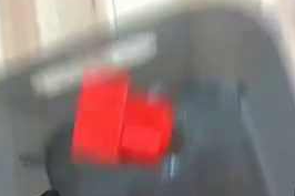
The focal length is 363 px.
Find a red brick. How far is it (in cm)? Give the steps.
Pixel: (122, 117)
Edges: (77, 115), (172, 122)
Size in the image = sqrt((172 - 77)^2 + (122 - 115)^2) = 95 px
Real size: about 3.9 cm
Depth = focal length * real size / size in the image = 363 * 3.9 / 95 = 14.9 cm
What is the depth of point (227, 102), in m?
0.202
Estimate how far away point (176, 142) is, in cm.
20.4
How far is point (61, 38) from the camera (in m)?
0.223
